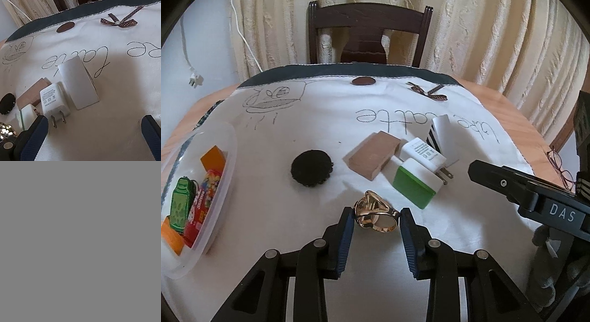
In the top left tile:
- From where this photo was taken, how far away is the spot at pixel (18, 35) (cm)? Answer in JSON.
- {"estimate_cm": 45.3}
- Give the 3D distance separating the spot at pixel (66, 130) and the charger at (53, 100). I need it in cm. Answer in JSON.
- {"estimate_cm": 3.8}
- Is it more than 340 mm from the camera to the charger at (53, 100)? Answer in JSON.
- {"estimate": false}
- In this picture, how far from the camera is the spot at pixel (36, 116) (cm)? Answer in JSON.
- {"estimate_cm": 15.2}
